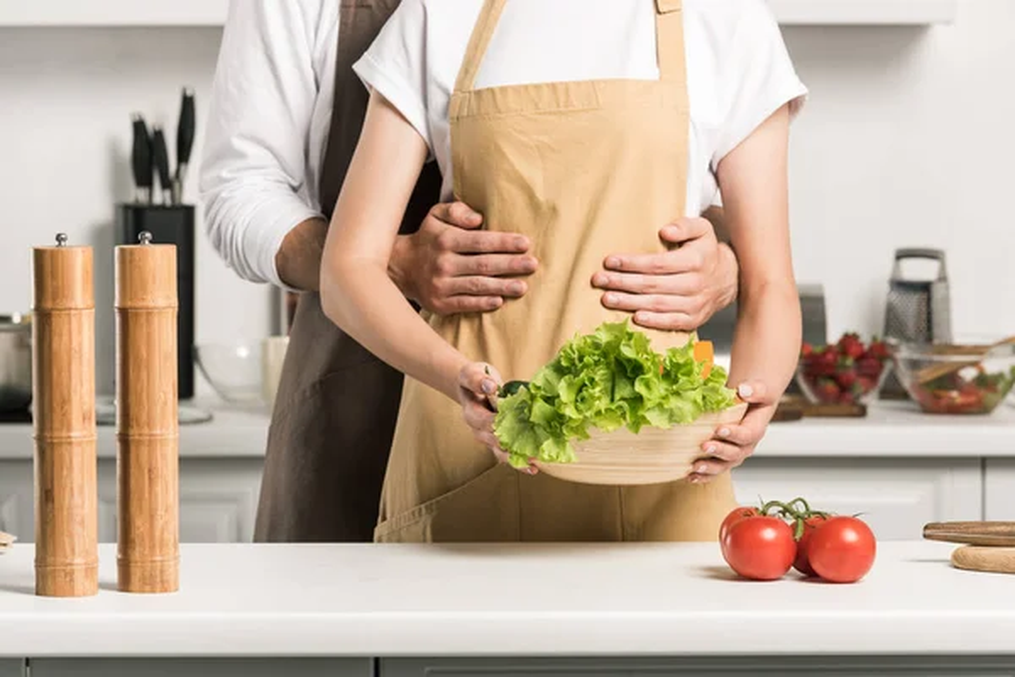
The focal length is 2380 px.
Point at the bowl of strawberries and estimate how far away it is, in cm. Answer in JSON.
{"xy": [843, 371], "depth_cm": 363.8}
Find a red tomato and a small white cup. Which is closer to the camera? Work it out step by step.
Red tomato: pixel (843, 549), depth ~ 226.5 cm
Small white cup: pixel (273, 366), depth ~ 375.8 cm
Compare the depths: 226.5 < 375.8
Closer: red tomato
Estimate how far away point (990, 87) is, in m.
4.030
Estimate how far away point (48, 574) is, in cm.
223.5
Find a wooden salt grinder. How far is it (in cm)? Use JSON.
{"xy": [63, 420], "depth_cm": 222.9}
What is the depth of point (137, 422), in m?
2.234
